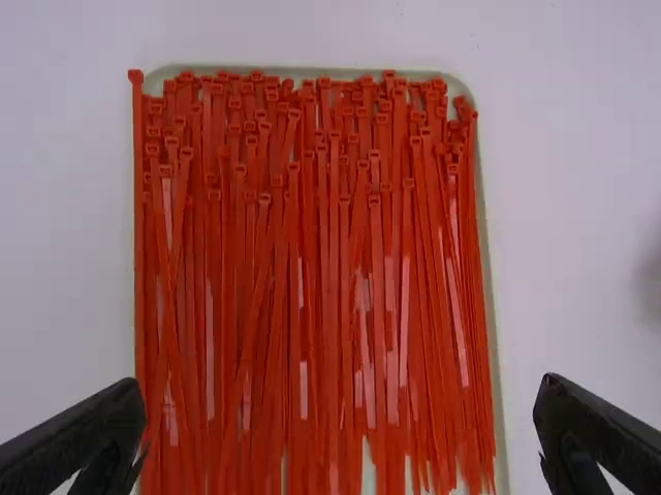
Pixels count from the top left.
**Question:** Find the distance between the pale round-cornered tray at (310, 69) and the spot at pixel (339, 452). A rough figure will do. Spell it out.
**Answer:** twenty-nine centimetres

**Question:** Compare the spot at pixel (489, 167) with the spot at pixel (82, 227): which one is closer to the camera?
**Answer:** the spot at pixel (82, 227)

**Question:** depth of the pale round-cornered tray at (310, 69)
A rough figure will do. Spell it out.
**Answer:** thirty-one centimetres

**Question:** From where this photo was taken, how far away is the spot at pixel (465, 314)? A rough figure will do. Spell it out.
**Answer:** thirty-one centimetres

